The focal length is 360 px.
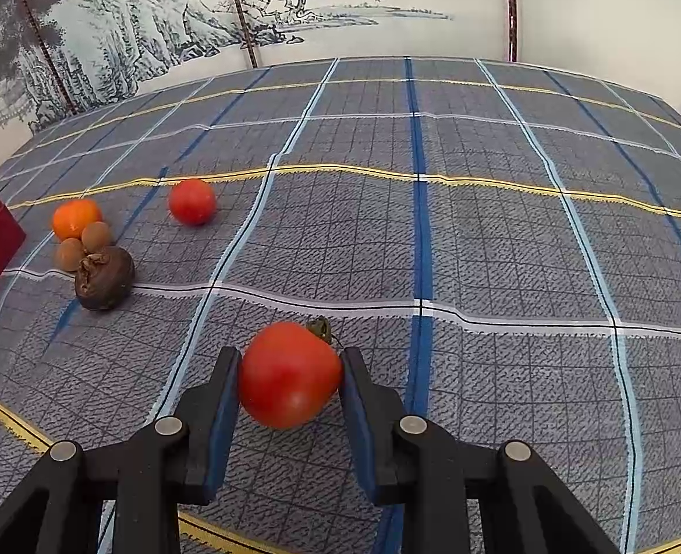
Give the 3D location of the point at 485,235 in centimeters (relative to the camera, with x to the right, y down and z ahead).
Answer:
(8.2, -2.2, 18.8)

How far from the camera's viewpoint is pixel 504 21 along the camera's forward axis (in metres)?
0.46

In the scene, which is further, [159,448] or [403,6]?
[403,6]

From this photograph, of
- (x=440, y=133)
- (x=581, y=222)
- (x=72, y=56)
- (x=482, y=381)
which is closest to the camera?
(x=482, y=381)

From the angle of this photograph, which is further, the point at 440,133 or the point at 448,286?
the point at 440,133

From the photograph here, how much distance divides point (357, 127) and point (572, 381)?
9.98 inches

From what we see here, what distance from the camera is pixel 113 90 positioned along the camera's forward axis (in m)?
0.61

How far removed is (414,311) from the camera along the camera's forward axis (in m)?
0.16

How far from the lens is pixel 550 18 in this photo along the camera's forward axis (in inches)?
16.72

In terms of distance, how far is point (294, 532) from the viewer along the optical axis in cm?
10.1

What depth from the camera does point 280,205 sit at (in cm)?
22.4

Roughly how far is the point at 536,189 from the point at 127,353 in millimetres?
267

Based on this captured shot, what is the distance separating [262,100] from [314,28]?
0.30 meters

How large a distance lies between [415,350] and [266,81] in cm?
42.8

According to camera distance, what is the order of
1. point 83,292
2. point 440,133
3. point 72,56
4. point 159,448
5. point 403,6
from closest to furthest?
point 159,448, point 83,292, point 440,133, point 403,6, point 72,56

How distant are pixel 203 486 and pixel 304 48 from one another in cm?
68.4

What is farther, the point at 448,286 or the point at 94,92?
the point at 94,92

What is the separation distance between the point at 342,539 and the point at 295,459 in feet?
0.12

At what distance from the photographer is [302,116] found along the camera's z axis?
32.1 cm

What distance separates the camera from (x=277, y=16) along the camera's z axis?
20.51 inches

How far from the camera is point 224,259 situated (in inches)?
7.69

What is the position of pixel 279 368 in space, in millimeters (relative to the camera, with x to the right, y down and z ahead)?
(-17, 27, 102)

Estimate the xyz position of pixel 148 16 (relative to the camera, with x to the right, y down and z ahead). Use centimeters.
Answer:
(-36.1, -52.4, 49.7)
